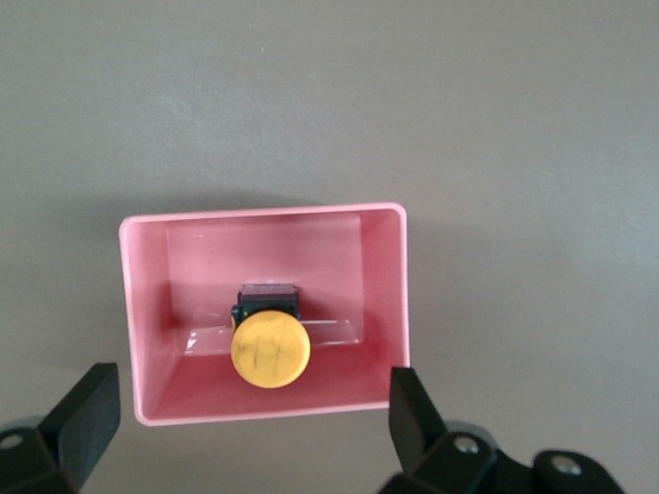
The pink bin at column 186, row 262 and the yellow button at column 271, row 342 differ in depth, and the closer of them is the yellow button.
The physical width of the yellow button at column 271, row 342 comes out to 3.7cm.
